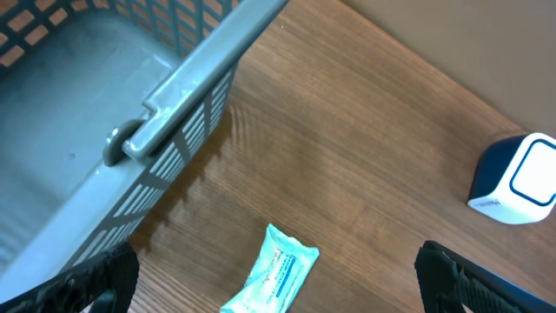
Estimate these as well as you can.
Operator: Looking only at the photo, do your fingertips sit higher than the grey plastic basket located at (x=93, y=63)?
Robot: no
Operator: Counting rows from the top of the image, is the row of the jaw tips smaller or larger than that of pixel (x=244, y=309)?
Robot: smaller
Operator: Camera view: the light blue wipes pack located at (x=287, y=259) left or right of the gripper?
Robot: right
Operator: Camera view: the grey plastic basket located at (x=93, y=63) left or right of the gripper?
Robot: left
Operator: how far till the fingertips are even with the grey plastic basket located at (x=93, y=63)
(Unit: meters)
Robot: 0.304 meters
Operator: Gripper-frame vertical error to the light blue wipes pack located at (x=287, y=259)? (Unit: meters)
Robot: 0.204 meters down
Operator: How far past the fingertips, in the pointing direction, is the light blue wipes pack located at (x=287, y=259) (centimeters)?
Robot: 19.6 centimeters
